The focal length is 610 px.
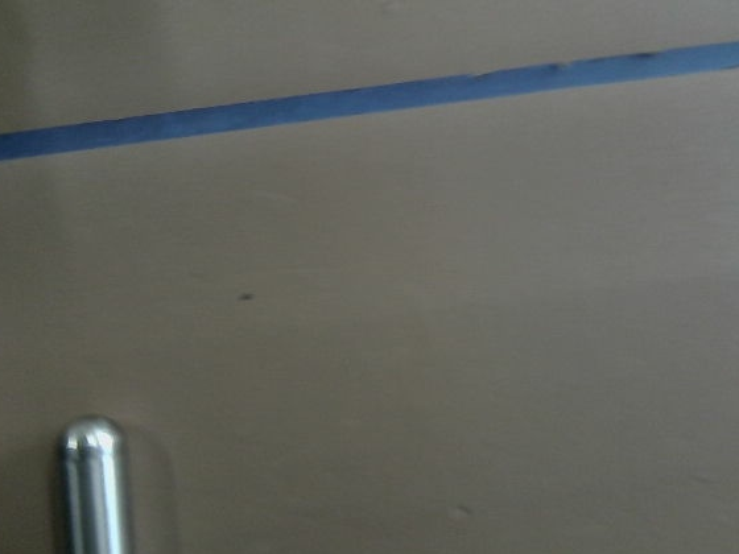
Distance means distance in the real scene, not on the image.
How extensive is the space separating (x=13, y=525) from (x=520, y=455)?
0.196 metres

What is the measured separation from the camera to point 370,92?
0.229 meters

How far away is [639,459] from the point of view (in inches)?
9.20

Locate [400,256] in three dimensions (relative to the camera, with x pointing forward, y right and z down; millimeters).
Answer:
(231, 12, -8)

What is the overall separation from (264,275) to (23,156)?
0.100m

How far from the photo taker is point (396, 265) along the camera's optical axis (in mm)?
231

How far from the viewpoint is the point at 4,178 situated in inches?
8.99

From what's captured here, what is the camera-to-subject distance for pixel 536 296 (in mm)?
232

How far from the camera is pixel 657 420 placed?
0.233 meters

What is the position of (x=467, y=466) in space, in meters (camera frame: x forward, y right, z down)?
(0.233, 0.037, 0.072)

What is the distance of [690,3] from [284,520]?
0.247 metres

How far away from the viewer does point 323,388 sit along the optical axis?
232 millimetres

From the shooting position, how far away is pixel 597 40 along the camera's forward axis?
0.229 metres

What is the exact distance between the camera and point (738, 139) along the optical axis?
23.1 cm

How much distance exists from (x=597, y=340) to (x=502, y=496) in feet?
0.228

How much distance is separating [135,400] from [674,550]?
214mm

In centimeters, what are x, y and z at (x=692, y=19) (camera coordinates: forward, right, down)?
(23.0, 11.9, -9.6)

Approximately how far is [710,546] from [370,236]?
0.580 feet
